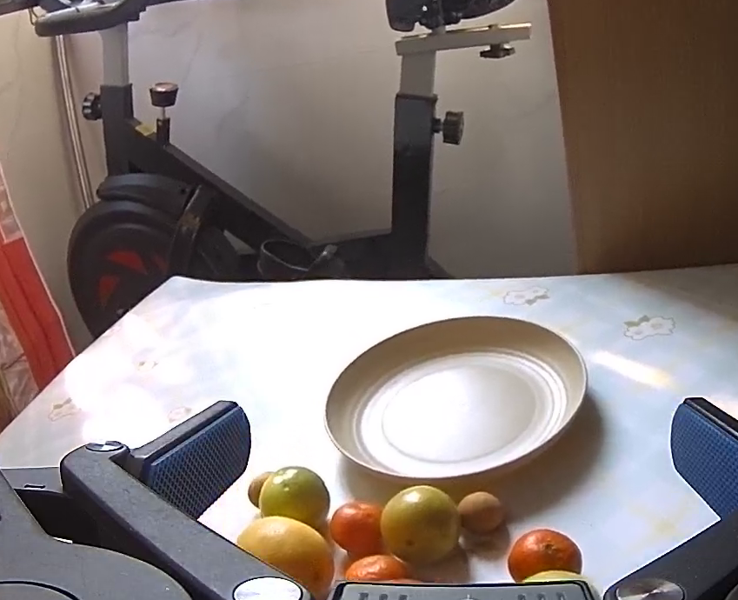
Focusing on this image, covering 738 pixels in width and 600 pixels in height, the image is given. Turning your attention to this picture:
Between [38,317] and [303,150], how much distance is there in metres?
0.661

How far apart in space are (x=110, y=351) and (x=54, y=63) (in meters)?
1.043

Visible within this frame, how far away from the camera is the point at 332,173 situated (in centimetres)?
137.4

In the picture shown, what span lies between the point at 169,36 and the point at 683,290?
4.027ft

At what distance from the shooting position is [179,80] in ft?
4.528

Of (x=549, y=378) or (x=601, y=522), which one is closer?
(x=601, y=522)

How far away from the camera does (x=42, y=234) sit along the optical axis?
1.398 m

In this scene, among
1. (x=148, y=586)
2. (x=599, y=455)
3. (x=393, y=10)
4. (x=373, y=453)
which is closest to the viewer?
(x=148, y=586)

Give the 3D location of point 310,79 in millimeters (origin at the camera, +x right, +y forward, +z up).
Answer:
(-129, 1290, 451)

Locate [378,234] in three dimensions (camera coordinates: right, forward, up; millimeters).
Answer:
(16, 1099, 111)

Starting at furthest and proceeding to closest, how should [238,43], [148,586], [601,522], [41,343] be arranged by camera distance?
[238,43], [41,343], [601,522], [148,586]

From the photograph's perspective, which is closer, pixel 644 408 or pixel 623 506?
pixel 623 506

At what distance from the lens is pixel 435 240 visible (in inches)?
53.83

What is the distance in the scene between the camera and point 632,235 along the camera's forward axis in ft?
2.066

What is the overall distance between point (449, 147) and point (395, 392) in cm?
84.6

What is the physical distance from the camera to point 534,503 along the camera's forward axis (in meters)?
0.386

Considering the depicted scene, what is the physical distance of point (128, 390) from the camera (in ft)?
2.052

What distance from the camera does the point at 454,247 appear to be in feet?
4.474

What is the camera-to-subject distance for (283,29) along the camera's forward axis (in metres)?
1.251

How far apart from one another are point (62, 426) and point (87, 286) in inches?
32.64

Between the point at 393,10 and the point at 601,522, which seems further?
the point at 393,10

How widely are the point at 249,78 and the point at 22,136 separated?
0.565 metres

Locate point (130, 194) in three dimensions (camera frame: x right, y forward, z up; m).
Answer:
(-0.464, 1.184, 0.194)
